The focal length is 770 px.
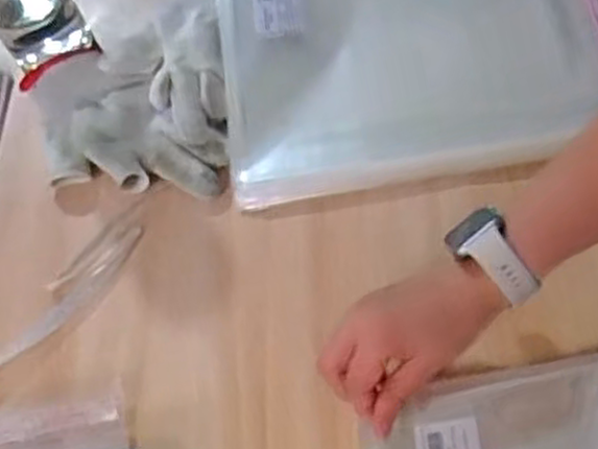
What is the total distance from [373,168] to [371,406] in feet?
0.653

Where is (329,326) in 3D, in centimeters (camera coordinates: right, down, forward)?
(2.2, 7.1, 53.7)

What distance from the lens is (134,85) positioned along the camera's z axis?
651 millimetres

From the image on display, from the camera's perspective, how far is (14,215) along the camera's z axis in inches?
24.27

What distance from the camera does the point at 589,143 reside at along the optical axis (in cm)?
43.2

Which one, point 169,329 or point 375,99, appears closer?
point 169,329

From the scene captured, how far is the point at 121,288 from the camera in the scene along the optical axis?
1.880ft

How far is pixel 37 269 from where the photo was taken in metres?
0.587

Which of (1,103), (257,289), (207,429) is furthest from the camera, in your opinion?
(1,103)

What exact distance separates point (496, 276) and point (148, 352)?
24.7 cm

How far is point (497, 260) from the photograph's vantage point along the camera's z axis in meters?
0.441

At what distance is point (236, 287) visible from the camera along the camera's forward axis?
56.5 cm

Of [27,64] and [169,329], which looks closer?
[169,329]

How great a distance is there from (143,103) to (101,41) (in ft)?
0.332

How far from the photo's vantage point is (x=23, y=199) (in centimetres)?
62.1

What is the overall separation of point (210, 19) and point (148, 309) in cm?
25.7

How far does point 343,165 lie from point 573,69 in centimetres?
20.8

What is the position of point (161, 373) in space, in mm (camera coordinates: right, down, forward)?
(-91, 101, 534)

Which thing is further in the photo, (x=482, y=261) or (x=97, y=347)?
(x=97, y=347)

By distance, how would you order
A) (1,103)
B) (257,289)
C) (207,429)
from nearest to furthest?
(207,429) → (257,289) → (1,103)

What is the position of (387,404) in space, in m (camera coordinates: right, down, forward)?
(0.053, 0.108, 0.456)

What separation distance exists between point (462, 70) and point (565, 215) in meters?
0.221

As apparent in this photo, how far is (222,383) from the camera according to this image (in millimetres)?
524
